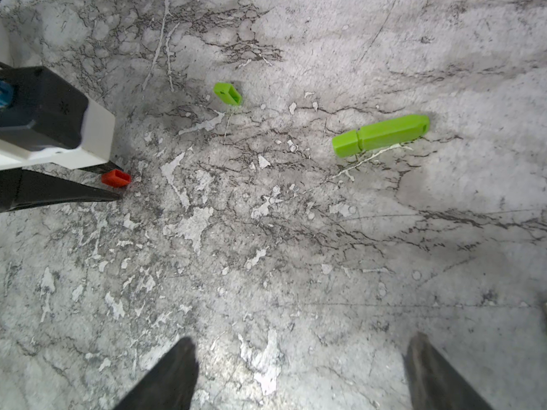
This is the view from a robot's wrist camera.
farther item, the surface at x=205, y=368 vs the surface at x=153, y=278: The surface at x=153, y=278.
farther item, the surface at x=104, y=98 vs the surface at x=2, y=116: The surface at x=104, y=98.
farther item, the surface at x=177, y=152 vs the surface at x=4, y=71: The surface at x=177, y=152.
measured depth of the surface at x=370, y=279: 17.6 cm.
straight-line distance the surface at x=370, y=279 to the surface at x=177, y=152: 19.9 cm.
